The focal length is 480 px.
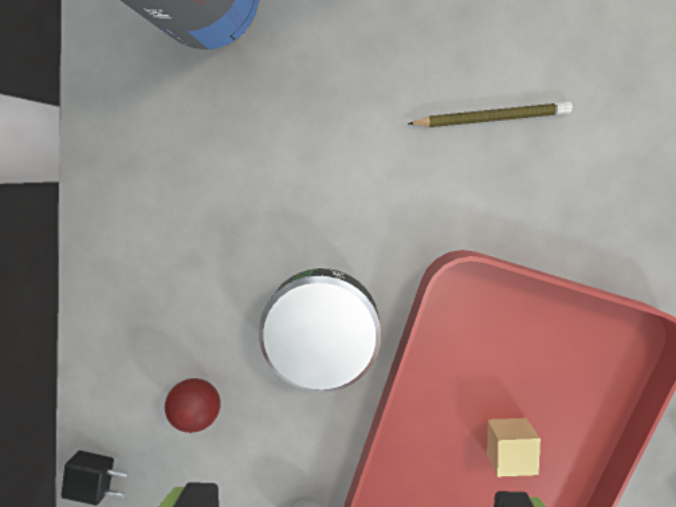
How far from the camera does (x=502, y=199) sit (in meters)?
0.343

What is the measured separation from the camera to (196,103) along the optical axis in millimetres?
341

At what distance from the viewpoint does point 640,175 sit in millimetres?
336

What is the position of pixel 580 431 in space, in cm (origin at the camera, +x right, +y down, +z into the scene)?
(19.3, 14.2, 36.5)

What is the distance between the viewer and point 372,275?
13.98 inches

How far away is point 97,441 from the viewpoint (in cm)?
38.6

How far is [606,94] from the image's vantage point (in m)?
0.329

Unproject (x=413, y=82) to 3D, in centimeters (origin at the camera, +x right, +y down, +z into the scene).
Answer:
(5.1, -11.3, 33.3)

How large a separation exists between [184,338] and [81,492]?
148mm

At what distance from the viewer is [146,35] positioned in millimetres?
335

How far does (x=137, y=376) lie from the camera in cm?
37.5
